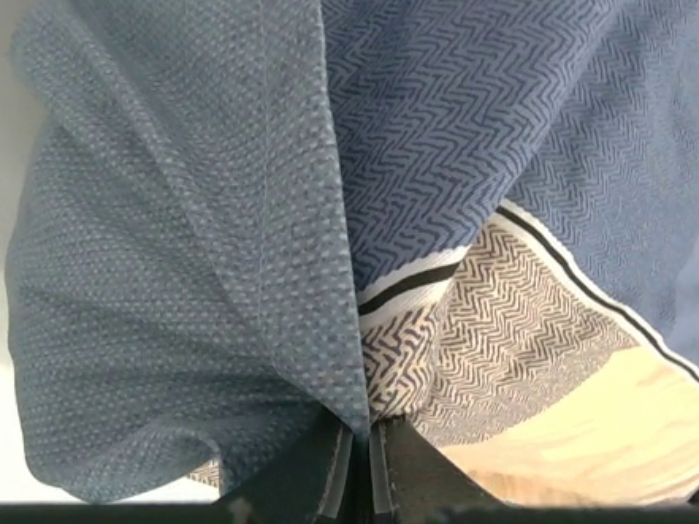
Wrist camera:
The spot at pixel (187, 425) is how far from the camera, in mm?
Around 131 mm.
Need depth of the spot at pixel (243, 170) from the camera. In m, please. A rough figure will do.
Around 0.13 m.
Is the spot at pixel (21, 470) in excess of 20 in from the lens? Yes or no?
No.
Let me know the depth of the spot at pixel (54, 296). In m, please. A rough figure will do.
Around 0.15 m.
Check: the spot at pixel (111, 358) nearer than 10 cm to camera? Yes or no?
No.
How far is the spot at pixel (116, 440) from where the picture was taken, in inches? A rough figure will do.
Around 5 in.
